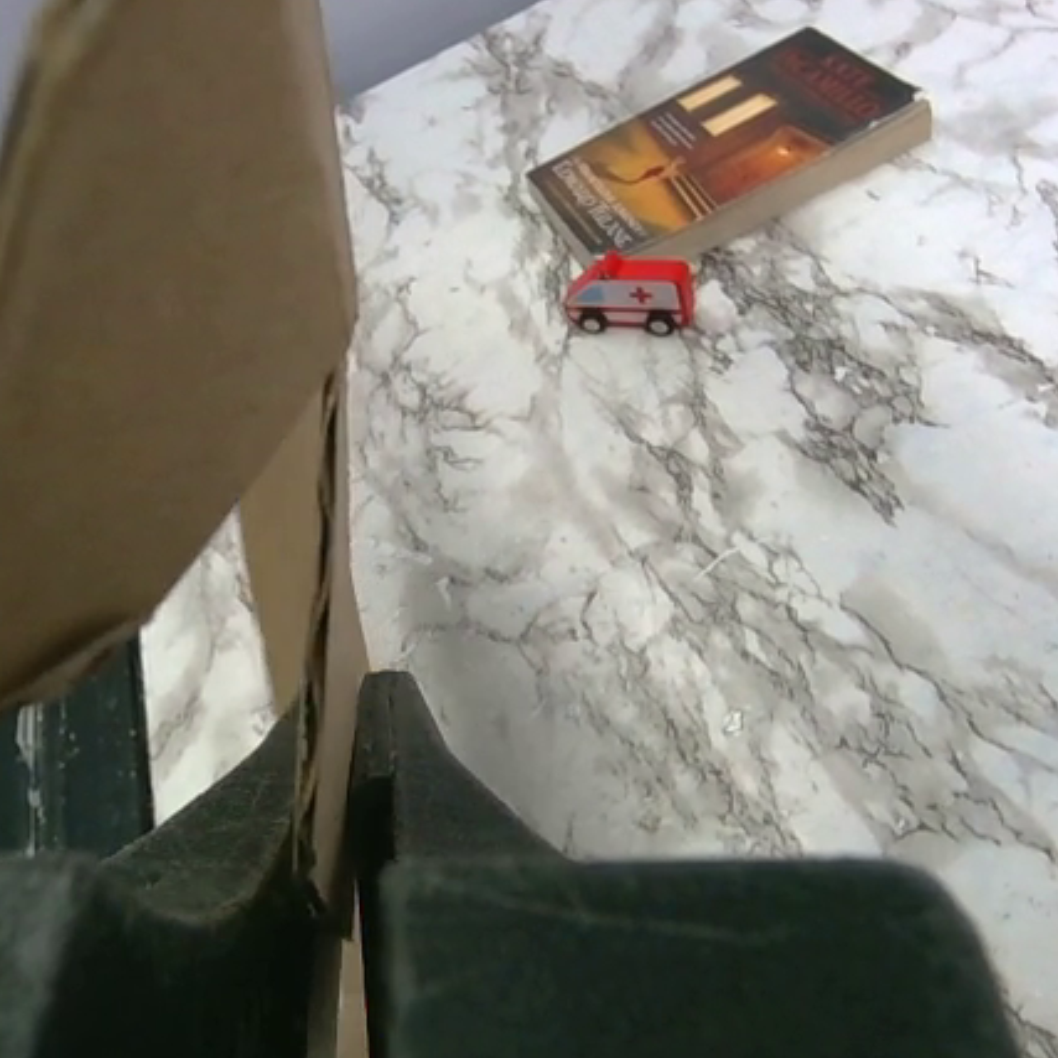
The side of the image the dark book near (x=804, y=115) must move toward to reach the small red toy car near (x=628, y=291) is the left.
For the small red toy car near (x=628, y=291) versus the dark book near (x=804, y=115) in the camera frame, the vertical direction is down.
